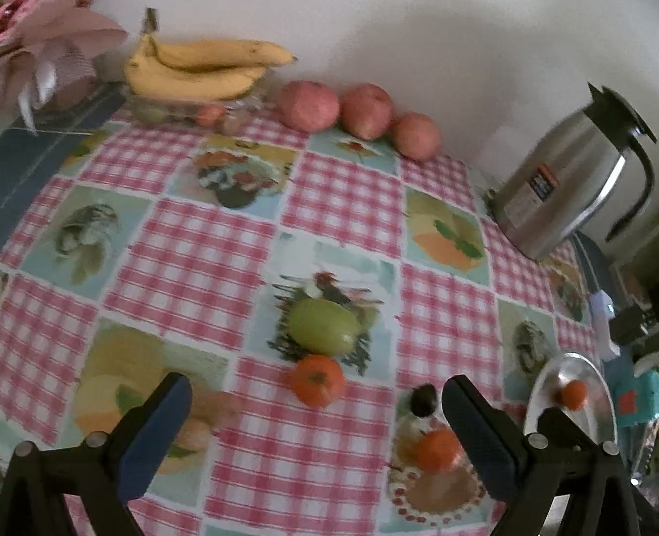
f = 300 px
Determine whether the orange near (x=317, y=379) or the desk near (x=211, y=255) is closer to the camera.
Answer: the orange
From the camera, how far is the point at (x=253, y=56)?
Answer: 297 millimeters
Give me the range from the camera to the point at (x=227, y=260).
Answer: 245 millimeters
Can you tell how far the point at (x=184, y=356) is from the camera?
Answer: 195 millimeters
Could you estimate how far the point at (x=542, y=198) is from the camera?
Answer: 313 millimeters
